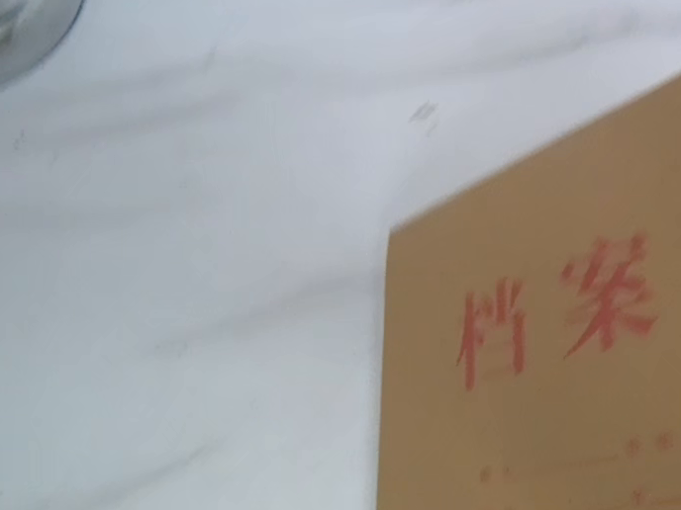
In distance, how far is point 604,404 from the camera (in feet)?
0.647

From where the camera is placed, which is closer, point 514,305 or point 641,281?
point 641,281

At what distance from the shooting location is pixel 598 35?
1.269 feet

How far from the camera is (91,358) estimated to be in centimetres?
32.2

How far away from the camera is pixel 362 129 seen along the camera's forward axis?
363 mm

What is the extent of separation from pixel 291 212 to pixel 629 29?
0.229m

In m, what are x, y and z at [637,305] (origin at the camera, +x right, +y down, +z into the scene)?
(0.093, 0.014, 0.195)

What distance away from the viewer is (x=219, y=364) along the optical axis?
0.318 metres

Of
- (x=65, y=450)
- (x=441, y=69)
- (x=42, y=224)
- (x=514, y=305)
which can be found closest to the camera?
(x=514, y=305)

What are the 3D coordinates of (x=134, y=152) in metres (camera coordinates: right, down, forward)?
(-0.086, -0.042, 0.360)

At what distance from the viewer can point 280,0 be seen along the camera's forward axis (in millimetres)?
394

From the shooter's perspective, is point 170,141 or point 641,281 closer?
point 641,281

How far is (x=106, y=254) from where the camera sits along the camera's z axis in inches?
13.40

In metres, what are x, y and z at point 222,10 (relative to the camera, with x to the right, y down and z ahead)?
(-0.052, -0.116, 0.391)

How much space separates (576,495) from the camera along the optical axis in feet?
0.648

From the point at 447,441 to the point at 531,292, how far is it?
6.7cm

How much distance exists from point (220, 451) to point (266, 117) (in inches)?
6.08

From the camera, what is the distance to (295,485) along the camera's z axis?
11.65 inches

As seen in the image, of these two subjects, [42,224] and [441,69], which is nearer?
[42,224]

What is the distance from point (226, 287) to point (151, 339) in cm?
3.6

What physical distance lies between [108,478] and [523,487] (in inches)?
6.70

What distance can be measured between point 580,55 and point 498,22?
51 mm

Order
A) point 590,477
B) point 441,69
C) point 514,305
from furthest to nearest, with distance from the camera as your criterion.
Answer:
point 441,69 → point 514,305 → point 590,477
